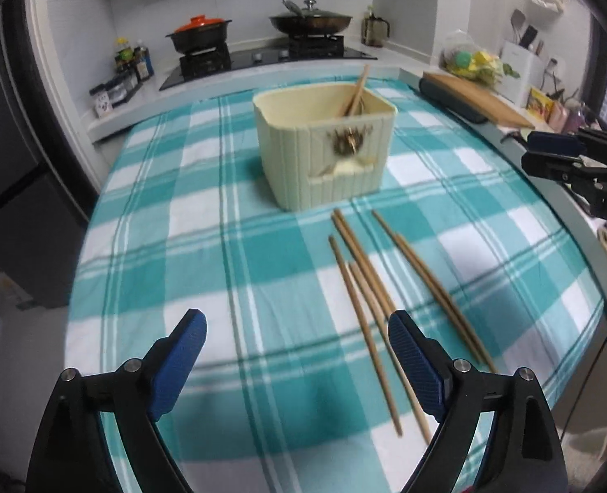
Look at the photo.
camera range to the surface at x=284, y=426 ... 0.180 meters.
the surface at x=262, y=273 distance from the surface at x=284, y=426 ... 0.161 meters.
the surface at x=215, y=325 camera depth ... 0.238 meters.
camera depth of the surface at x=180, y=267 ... 0.280 meters.
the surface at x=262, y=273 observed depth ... 0.274 meters.
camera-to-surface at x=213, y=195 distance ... 0.353 meters.
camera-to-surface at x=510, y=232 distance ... 0.301 meters.
